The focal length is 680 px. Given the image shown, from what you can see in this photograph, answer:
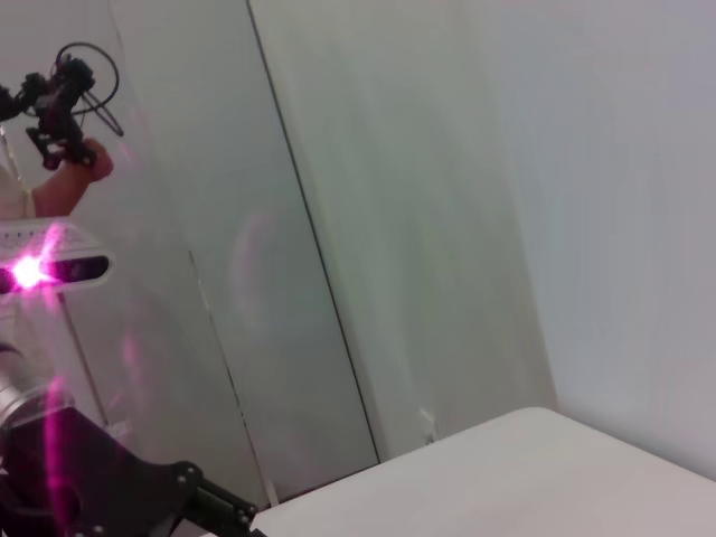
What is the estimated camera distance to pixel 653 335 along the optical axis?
61.0cm

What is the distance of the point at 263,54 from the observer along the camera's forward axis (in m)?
1.775

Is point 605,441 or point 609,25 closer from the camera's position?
point 609,25

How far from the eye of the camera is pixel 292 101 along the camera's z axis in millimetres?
1715

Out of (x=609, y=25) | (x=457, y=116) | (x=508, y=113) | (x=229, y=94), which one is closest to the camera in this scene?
(x=609, y=25)

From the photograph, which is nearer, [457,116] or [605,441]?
[605,441]

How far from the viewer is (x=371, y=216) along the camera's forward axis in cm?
147.4

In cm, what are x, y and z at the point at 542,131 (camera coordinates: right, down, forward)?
(17.2, -13.5, 66.3)

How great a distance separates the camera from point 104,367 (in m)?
1.813

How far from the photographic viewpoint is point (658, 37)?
0.507 m

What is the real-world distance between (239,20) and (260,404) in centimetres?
103.5

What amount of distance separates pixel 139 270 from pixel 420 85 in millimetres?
1041

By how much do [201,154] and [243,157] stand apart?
0.107m

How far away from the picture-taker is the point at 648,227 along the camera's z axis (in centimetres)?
57.4

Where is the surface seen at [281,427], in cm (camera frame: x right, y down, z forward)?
(-24.2, 45.2, 194.5)

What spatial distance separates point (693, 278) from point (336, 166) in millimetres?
1100

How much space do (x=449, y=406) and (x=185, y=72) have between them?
1069 mm

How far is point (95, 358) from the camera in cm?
180.5

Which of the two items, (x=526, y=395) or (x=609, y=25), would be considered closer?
(x=609, y=25)

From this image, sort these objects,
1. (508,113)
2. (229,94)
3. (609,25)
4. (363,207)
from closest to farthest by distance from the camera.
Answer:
(609,25)
(508,113)
(363,207)
(229,94)

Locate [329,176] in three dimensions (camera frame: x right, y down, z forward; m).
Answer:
(-0.087, -0.228, 1.635)

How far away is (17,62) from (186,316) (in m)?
0.750

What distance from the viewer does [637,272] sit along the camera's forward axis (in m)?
0.604
